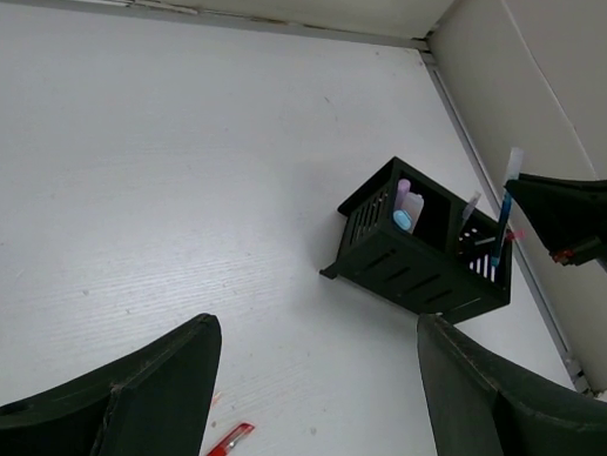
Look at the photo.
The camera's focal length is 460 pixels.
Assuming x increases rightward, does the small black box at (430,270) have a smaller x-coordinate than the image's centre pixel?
No.

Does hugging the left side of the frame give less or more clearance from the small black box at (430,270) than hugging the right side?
More.

